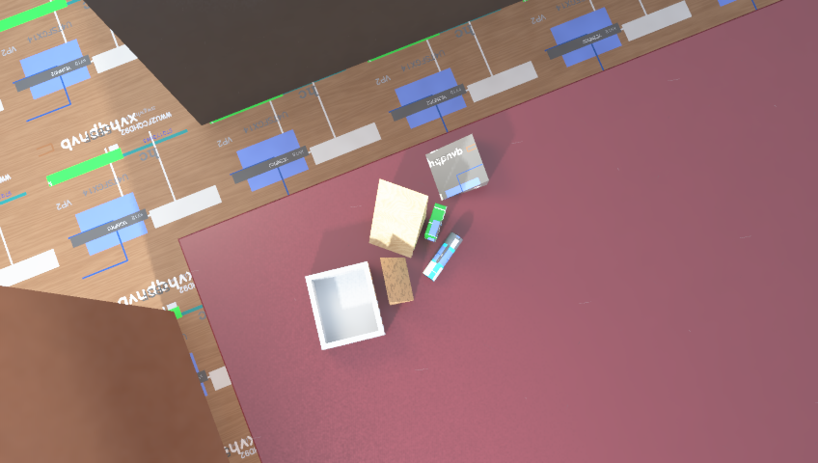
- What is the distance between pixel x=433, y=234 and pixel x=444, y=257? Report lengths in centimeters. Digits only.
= 4.3
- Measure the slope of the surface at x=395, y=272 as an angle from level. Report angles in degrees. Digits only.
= 64
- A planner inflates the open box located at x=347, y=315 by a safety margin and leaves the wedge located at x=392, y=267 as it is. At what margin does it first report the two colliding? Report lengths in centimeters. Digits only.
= 1.5
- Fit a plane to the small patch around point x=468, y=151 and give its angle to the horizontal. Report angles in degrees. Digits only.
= 27
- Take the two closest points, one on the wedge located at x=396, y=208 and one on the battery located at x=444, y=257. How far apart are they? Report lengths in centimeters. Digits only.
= 2.4
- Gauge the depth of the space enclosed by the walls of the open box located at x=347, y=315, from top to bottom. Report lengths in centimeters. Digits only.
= 2.9
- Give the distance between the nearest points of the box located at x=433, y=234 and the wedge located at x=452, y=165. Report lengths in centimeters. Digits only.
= 1.4
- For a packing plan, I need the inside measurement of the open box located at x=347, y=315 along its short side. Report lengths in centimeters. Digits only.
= 6.7
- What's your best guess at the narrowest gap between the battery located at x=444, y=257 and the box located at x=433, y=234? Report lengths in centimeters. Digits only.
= 0.9
